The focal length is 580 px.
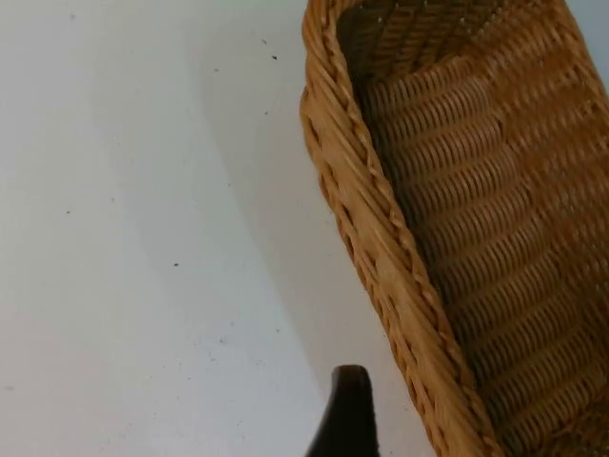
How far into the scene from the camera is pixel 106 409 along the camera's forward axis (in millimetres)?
239

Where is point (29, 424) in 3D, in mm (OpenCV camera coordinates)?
(-106, 71, 225)

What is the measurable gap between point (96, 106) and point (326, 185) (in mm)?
114

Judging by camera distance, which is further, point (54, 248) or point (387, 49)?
point (387, 49)

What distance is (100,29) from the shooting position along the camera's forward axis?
0.281 m

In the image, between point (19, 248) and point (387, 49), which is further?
point (387, 49)

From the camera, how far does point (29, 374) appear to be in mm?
229

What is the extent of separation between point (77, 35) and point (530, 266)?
261mm

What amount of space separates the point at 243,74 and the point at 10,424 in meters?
0.198

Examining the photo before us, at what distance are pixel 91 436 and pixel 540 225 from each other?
25.8 centimetres

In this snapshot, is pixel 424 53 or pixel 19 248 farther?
pixel 424 53

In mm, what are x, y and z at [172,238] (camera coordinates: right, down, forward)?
(-62, 0, 269)

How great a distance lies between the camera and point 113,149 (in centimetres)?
26.8

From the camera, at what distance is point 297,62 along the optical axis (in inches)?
13.08

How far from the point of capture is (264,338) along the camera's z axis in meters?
0.277

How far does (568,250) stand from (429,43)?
0.460 ft

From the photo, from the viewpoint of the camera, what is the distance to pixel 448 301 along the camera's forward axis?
0.301 m

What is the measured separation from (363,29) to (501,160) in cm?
11.5

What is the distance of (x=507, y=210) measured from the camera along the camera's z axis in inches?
13.00

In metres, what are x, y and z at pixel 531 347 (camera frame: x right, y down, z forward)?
(0.119, 0.058, 0.312)

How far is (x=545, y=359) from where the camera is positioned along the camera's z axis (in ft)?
1.029
